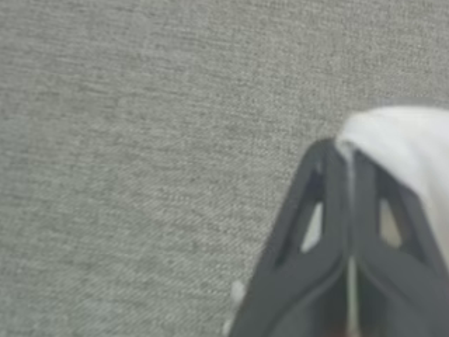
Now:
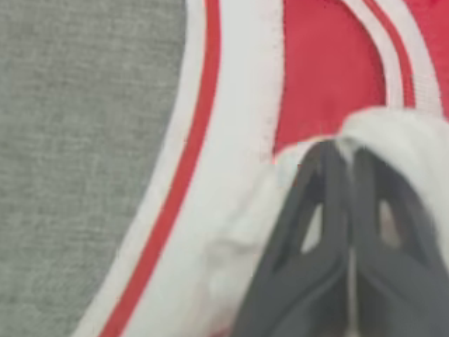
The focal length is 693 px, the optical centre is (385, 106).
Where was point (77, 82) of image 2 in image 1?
out of view
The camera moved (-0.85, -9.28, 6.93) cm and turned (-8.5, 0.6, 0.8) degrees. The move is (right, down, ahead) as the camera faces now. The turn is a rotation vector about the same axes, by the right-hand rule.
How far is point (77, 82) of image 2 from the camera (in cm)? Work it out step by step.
Match in image 1: out of view, so can't triangulate
Estimated depth ≈ 15.2 cm
